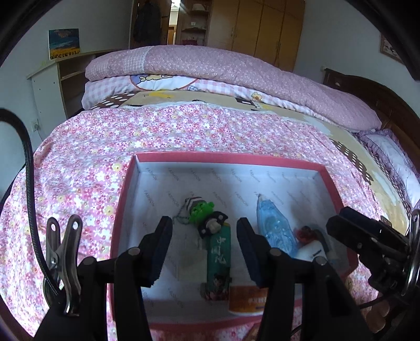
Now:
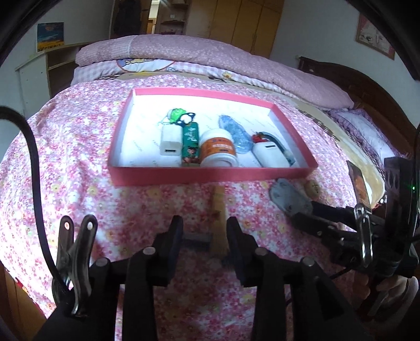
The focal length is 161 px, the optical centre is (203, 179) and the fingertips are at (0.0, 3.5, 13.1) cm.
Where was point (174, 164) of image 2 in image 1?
[196, 295]
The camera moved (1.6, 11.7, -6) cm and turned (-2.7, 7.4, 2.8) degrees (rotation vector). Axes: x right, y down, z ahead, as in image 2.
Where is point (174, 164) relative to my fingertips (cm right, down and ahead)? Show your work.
Same point in image 1: (196, 295)
Lens distortion: too large to triangulate
Estimated depth ≈ 18.3 cm
Right of the camera = (x - centre x) · depth / focal length = (174 - 203) · 18.3 / 161 = -3.3 cm
Down from the camera = (y - centre y) · depth / focal length = (164 - 179) · 18.3 / 161 = -1.7 cm
Offset = (right, down, depth) - fingertips = (-3.3, -1.7, 18.3) - (0.0, 3.5, 13.1) = (-3.3, -5.2, 5.2) cm
Is that point where the fingertips would close? no
